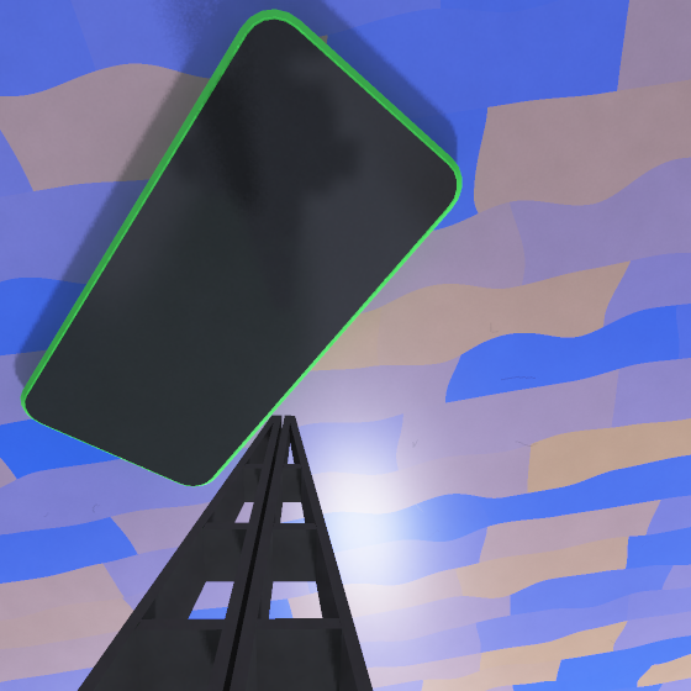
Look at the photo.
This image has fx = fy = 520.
Q: Which way and how far, horizontally and vertically, to line the fingers up with the phone in centimeters? Just the number. Use signs: + is right and up.
A: (-1.2, +4.1)
Q: How far past the fingertips, in the pointing direction, is the spot at pixel <607, 51> in centimeters? Just the number.
A: 2.6
Q: in gripper frame, up/down to the spot at pixel <507, 142> in centimeters? Just the number. Use signs: + is up.
A: +7.3
Q: From the tips of the fingers, how far is it to the spot at pixel <5, 411> in centimeters? Just the number.
A: 10.9
Q: teleop check: sideways distance from claw to the spot at pixel <607, 51> in centimeters? Just the number. Positive means right.
A: +8.8
